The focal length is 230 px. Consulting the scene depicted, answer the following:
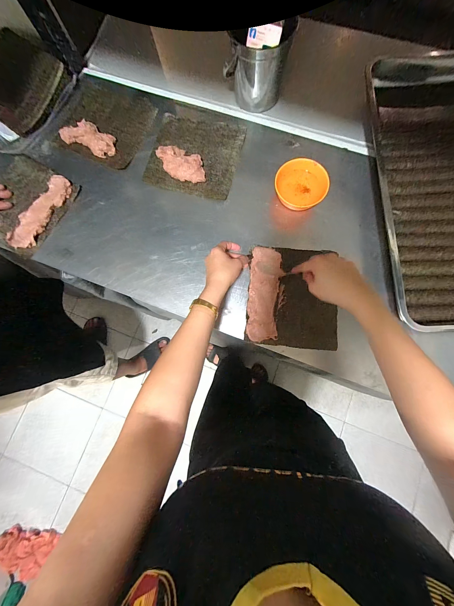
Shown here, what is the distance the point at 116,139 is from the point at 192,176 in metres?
0.212

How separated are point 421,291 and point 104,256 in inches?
25.69

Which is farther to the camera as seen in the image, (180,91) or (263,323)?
(180,91)

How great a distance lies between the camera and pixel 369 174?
0.521m

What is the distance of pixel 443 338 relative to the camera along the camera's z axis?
0.460m

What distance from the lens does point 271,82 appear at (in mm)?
518

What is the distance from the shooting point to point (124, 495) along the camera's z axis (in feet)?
0.658

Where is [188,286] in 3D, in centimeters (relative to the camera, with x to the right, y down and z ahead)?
(-8.1, -3.5, 49.6)

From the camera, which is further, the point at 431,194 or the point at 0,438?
the point at 0,438

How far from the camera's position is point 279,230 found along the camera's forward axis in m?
0.506

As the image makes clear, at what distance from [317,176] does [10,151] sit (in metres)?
0.701

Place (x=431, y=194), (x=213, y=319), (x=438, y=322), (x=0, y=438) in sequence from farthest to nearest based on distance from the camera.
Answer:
(x=0, y=438) → (x=431, y=194) → (x=438, y=322) → (x=213, y=319)

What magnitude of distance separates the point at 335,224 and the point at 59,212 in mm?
617

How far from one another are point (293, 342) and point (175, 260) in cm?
30.0

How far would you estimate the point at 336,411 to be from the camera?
3.952 feet

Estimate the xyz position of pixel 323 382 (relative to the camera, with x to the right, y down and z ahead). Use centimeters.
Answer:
(50.7, 41.8, 122.8)

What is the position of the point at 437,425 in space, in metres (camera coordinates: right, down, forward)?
(0.232, 0.134, 0.258)

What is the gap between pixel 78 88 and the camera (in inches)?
22.65

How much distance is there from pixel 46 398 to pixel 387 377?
162.5 centimetres

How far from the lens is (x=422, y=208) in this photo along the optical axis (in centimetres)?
47.6

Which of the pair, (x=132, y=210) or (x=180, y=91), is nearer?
(x=132, y=210)

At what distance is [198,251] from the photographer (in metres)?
0.505

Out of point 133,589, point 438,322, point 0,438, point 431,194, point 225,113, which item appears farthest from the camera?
point 0,438
